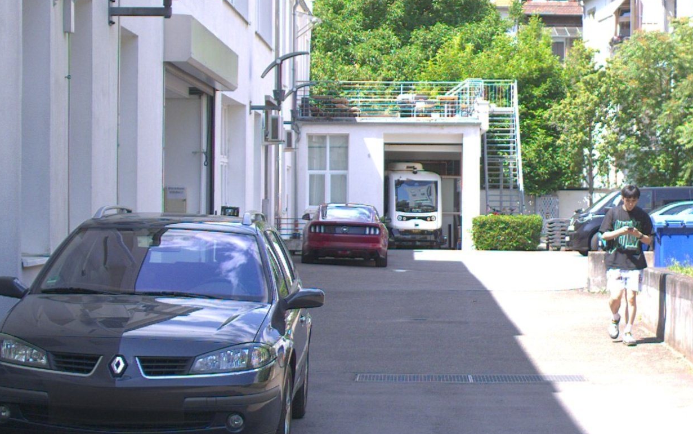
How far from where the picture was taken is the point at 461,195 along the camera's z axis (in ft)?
209

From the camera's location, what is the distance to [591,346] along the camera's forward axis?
69.1 ft

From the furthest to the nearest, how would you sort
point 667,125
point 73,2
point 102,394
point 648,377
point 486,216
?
1. point 667,125
2. point 486,216
3. point 648,377
4. point 73,2
5. point 102,394

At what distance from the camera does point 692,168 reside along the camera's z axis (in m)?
66.5

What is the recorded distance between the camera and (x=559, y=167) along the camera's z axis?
69.4 meters

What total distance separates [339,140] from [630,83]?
36.3 feet

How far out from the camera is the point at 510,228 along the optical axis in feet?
188

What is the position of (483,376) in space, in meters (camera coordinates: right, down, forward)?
(1.28, 1.48, 18.01)

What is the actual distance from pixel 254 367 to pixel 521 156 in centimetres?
5499

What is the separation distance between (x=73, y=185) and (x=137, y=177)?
18.2 ft

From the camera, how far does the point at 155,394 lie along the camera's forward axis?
33.8 feet

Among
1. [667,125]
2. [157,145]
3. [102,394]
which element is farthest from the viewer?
[667,125]

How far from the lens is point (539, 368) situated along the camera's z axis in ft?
61.3

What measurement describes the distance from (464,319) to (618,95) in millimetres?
40537

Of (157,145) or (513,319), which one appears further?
(513,319)

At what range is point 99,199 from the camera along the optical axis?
57.5ft

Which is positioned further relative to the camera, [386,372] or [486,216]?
[486,216]

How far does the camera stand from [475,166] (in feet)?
231

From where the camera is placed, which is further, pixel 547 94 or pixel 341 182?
pixel 547 94

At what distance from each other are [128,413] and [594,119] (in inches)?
2179

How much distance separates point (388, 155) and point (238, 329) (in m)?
48.5

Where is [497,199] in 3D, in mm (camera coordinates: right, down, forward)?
(5516, -633, 70419)

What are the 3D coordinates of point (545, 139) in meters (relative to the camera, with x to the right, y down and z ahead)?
(7.23, -2.80, 69.92)
